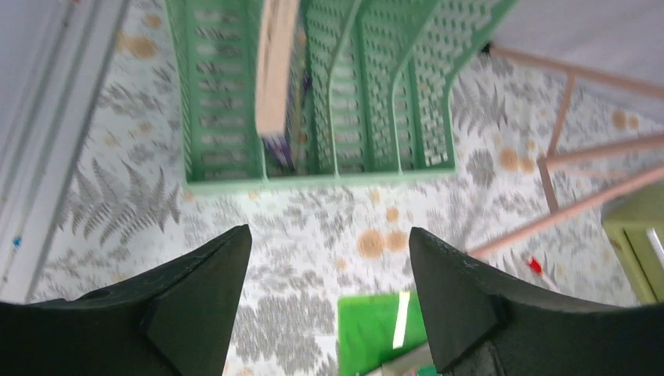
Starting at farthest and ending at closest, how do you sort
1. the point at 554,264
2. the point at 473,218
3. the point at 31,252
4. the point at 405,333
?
the point at 554,264 > the point at 473,218 > the point at 405,333 > the point at 31,252

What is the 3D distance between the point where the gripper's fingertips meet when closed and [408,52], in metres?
0.287

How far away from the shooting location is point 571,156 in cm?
48.6

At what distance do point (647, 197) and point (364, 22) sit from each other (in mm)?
611

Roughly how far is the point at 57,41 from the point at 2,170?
0.537ft

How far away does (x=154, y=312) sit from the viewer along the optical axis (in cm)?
7.0

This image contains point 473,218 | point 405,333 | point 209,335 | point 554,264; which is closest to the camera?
point 209,335

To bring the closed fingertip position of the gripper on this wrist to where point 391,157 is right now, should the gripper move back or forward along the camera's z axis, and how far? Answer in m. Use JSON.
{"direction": "forward", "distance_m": 0.273}

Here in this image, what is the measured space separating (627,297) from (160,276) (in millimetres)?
817

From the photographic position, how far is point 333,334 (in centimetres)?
45.5

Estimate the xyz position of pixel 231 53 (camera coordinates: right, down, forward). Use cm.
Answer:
(-13.6, -18.3, 44.5)

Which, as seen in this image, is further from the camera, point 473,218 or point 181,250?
point 473,218

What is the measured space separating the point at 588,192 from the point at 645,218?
3.48 inches

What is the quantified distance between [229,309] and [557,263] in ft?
2.067

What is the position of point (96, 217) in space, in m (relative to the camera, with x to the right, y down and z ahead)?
(-0.275, 0.030, 0.387)

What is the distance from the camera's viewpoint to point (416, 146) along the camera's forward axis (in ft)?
1.668

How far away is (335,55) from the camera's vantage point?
35.2cm

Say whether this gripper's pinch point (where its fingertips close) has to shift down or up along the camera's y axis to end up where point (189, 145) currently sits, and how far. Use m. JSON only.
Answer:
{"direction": "up", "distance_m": 0.073}

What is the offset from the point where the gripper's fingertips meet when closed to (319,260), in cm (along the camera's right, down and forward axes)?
(-1.8, 7.5, 30.9)

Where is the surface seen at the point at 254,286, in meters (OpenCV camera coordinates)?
(-0.102, 0.121, 0.431)

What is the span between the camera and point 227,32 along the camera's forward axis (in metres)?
0.446

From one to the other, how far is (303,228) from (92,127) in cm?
28.2

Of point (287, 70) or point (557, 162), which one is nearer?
point (287, 70)

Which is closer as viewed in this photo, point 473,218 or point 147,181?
point 147,181

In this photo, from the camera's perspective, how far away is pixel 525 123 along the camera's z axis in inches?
23.08

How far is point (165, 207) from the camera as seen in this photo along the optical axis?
40.9cm

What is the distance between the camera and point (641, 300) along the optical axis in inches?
24.59
